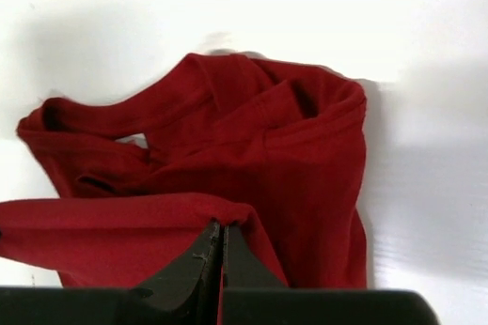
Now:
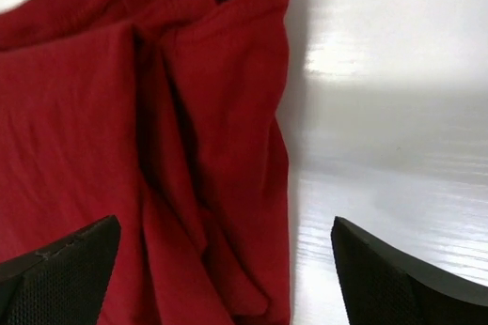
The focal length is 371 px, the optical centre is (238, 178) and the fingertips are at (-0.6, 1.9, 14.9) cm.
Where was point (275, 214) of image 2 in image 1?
[355, 283]
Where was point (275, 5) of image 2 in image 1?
[355, 119]
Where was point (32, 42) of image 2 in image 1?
[134, 131]
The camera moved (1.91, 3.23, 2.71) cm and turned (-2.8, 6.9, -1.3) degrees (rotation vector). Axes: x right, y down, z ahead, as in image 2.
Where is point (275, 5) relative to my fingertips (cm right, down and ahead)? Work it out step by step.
Match in image 1: (355, 119)
Lens distortion: small
Without the rotation = (355, 119) rotated by (2.8, -6.9, 1.3) degrees = (310, 104)
Parallax in y = 104 - 5 = 99 px
Pixels from centre = 104 - 178 = -74 px
Depth = (focal length × move down - pixels from centre × move ahead) / parallax = (371 × 3.23 - (-74) × 2.71) / 99 = (1198.33 - (-200.54)) / 99 = 1398.87 / 99 = 14.1 cm
Right of the camera = (x - centre x) × depth / focal length = (275 - 238) × 14.1 / 371 = 1.4 cm
Down from the camera = (y - centre y) × depth / focal length = (5 - 178) × 14.1 / 371 = -6.6 cm
From the fingertips = (right, down, depth) - fingertips = (1.4, -6.6, 14.1) - (-0.6, 1.9, 14.9) = (2.0, -8.5, -0.8) cm
If I closed now, would that point be between the fingertips? no
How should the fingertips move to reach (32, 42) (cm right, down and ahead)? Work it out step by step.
Match in image 1: (134, 131)
Lens distortion: small
Without the rotation = (134, 131) rotated by (2.8, -6.9, 1.3) degrees = (84, 107)
Parallax in y = 107 - 42 = 65 px
Pixels from centre = 107 - 178 = -71 px
Depth = (focal length × move down - pixels from centre × move ahead) / parallax = (371 × 3.23 - (-71) × 2.71) / 65 = (1198.33 - (-192.41)) / 65 = 1390.74 / 65 = 21.4 cm
Right of the camera ≈ -12.1 cm
Down from the camera ≈ -8.0 cm
From the fingertips = (right, down, depth) - fingertips = (-12.1, -8.0, 21.4) - (-0.6, 1.9, 14.9) = (-11.5, -9.9, 6.5) cm
If I closed now, would that point be between the fingertips? no
